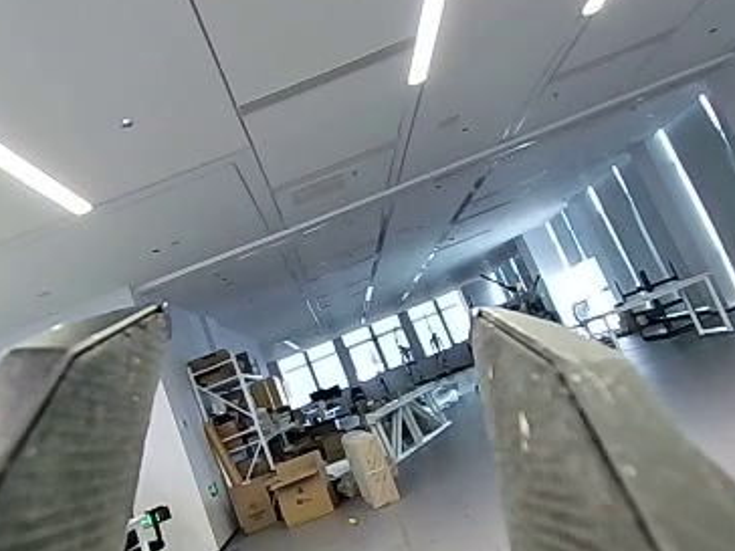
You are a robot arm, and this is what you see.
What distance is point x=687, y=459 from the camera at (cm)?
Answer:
6.1 cm
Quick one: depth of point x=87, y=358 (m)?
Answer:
0.071 m
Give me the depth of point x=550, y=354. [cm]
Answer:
7.4 cm
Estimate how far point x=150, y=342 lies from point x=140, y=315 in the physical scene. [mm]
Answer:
5 mm
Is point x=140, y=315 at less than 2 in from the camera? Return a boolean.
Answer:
false
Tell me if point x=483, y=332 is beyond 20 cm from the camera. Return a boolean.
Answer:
false
